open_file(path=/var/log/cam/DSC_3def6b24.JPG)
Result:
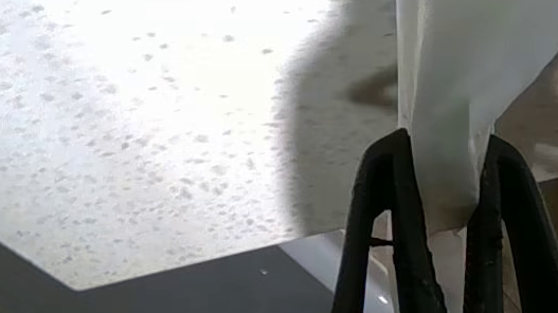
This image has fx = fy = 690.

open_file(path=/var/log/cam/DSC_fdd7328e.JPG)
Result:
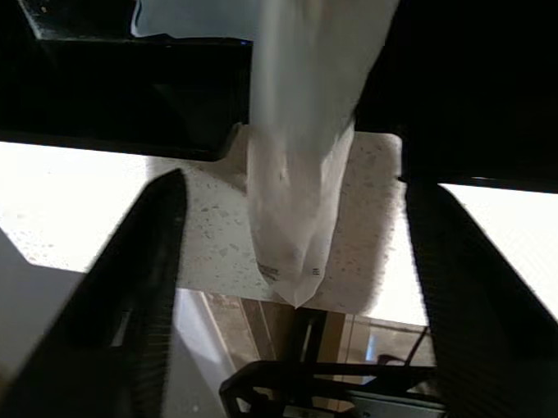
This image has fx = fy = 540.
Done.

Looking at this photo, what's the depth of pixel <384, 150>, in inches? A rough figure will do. 7 in.
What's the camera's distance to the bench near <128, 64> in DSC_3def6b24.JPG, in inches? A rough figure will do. 9 in.
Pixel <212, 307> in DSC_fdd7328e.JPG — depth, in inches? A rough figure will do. 36 in.
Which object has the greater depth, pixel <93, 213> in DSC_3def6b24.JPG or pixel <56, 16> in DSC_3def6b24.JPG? Pixel <93, 213> in DSC_3def6b24.JPG.
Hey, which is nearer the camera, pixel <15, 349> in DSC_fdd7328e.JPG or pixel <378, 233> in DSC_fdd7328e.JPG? Pixel <378, 233> in DSC_fdd7328e.JPG.
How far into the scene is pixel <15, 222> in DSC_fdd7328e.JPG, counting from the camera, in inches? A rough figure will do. 12 in.
